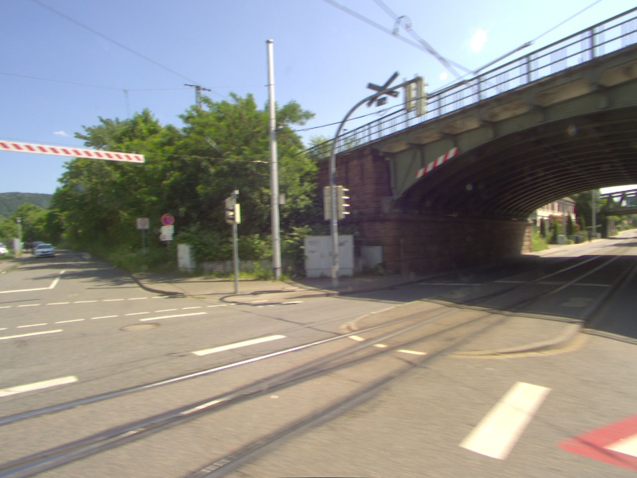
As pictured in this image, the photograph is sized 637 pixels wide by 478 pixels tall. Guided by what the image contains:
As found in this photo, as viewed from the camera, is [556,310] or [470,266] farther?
[470,266]

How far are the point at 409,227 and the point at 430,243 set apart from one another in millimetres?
2335

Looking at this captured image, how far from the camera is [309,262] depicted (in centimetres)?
1689

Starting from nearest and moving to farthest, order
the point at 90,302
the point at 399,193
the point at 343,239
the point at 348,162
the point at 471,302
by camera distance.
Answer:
the point at 471,302, the point at 90,302, the point at 343,239, the point at 399,193, the point at 348,162

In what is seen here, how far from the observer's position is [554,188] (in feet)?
91.5

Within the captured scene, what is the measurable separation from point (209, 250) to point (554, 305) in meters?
13.3

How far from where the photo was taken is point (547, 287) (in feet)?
37.4

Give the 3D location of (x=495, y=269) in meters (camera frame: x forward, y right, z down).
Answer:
(20.88, 9.55, 1.57)

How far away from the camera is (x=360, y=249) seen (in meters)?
17.3

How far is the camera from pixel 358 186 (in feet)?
63.1

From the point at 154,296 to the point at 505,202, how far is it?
24.6 metres

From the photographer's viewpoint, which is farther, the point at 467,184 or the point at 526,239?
the point at 526,239

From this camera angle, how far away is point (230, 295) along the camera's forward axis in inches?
509

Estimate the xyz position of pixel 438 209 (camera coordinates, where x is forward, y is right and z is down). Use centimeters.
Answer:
(2161, 667, -157)

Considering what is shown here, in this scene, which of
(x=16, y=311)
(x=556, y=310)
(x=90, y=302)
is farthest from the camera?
(x=90, y=302)

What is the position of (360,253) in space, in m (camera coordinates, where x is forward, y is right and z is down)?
(19.13, 2.08, 0.69)

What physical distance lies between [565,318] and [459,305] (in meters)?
2.27

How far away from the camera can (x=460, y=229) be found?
2335 cm

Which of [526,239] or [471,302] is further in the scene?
[526,239]

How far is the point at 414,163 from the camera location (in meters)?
17.1

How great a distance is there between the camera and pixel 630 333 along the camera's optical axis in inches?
245

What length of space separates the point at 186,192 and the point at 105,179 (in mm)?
18789

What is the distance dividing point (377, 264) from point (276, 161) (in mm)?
6257
